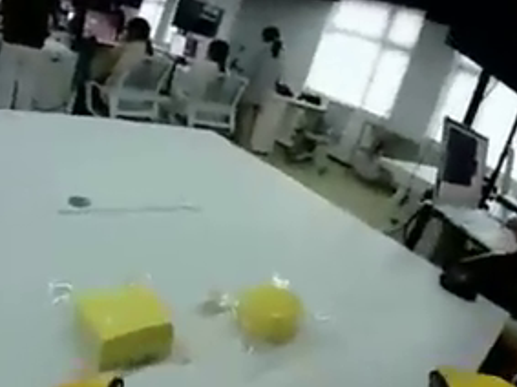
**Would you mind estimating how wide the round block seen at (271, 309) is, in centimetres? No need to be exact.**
8 centimetres

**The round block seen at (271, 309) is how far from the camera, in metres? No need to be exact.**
0.45 metres

